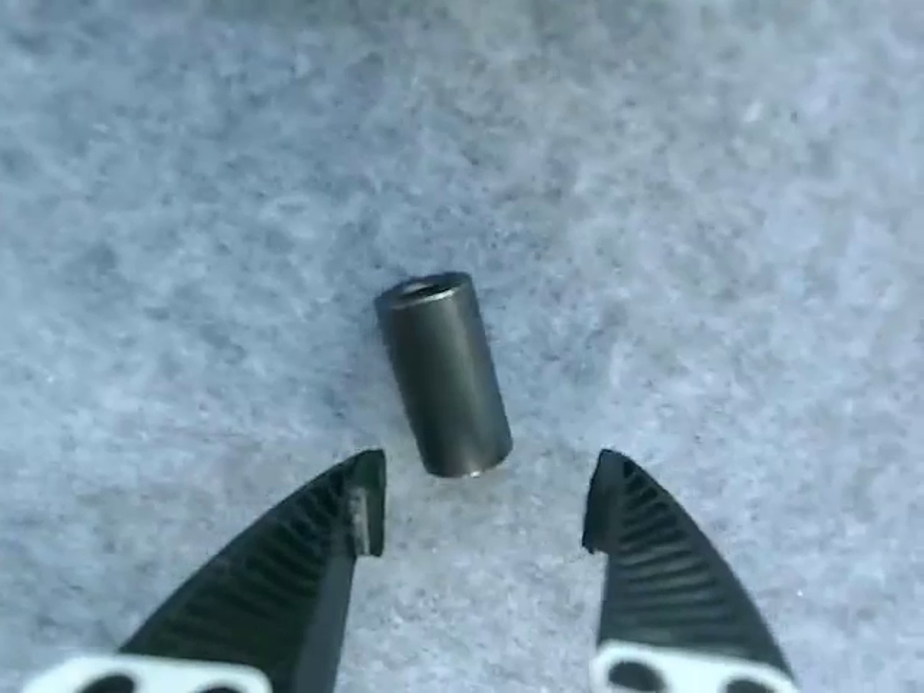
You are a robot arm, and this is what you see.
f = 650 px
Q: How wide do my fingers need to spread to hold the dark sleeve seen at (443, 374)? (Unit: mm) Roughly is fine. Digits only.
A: 18
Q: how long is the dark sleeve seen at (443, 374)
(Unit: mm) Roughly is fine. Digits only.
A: 38
